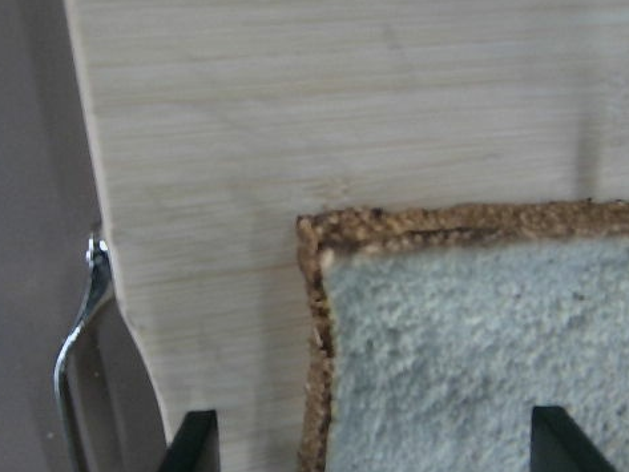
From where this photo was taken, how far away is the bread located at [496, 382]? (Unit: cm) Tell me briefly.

15.5 cm, roughly.

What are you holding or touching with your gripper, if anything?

Nothing appears to be held between the dark gripper tips.

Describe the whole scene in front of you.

A light wood-grained board fills much of the view, with a pale, bread-like piece with a brown edge resting on it at the lower right. To the left is a dark grey surface with a bent, shiny metal piece beside the board. Two dark gripper tips show along the bottom edge.

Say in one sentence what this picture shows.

A pale, rough-textured piece with a brown crust-like edge, resembling a slice of bread, lies on a light wooden board.

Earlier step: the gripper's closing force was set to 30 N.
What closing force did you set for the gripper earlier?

30 N

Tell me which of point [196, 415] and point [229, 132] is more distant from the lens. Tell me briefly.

Point [196, 415].

